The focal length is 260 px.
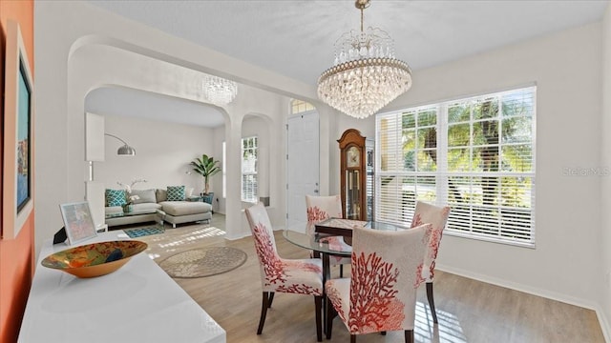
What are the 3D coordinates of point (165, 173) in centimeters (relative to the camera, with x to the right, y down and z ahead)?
(-404, 7, 755)

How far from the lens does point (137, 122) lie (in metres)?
7.06

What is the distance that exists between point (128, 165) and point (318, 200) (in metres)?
6.13

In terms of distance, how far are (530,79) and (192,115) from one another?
6563mm

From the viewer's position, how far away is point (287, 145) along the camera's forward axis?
5.40m

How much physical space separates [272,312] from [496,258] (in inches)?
100

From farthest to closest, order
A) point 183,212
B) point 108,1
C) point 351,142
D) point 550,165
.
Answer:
point 183,212, point 351,142, point 550,165, point 108,1

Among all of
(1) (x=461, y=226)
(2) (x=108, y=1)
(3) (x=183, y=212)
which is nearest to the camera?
(2) (x=108, y=1)

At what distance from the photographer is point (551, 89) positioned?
2.64m

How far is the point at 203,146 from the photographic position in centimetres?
829

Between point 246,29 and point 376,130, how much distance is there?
2345mm

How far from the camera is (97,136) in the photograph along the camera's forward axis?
3.20m

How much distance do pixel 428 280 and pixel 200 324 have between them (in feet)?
6.36

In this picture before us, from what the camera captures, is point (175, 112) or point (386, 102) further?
point (175, 112)

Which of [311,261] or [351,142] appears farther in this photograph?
[351,142]

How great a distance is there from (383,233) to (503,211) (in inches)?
93.6

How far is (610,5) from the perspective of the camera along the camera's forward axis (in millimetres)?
2088

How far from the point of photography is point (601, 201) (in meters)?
2.36

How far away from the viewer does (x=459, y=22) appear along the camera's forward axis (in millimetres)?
2391

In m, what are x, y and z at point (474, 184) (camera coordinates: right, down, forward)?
(2.04, 0.16, 3.15)

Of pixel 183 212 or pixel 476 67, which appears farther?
pixel 183 212

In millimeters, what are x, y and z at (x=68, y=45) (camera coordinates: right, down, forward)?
(-1866, -995, 2055)

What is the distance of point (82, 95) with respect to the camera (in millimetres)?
3264
